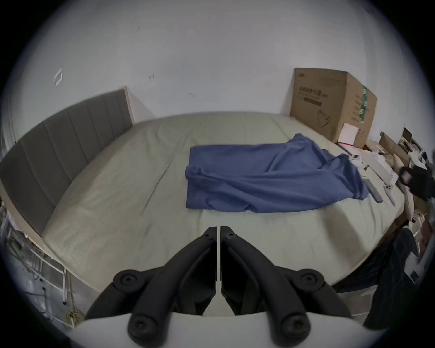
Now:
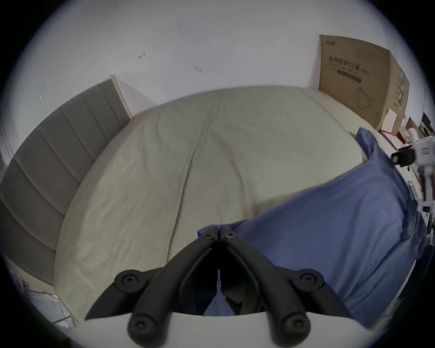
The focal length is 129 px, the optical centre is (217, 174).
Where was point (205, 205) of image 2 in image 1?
[182, 167]
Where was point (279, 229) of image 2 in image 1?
[218, 176]
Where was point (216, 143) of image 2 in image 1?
[194, 143]
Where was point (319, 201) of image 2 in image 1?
[246, 168]
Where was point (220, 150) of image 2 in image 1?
[196, 146]
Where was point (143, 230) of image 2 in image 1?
[144, 178]
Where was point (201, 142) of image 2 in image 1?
[185, 142]
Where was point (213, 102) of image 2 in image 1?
[198, 121]
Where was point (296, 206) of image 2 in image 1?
[230, 168]
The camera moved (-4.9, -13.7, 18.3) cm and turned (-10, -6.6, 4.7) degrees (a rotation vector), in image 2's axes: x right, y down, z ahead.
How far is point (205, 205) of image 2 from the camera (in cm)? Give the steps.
In image 1: (182, 167)
Lens distortion: small
Corrected for the turn = (182, 167) rotated by (10, 6.6, -4.7) degrees = (196, 147)
Disparity in y = 147 − 205 = -58 px
Pixels from centre = 147 − 174 = -27 px
Depth = (focal length × move down − pixels from centre × move ahead) / disparity = (129 × (-13.7) − (-27) × 18.3) / (-58) = (-1767.3 − (-494.1)) / (-58) = -1273.2 / (-58) = 22.0 cm
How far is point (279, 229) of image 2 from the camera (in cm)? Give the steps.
In image 1: (218, 176)
Lens distortion: too large to triangulate
Estimated depth ≈ 16.0 cm
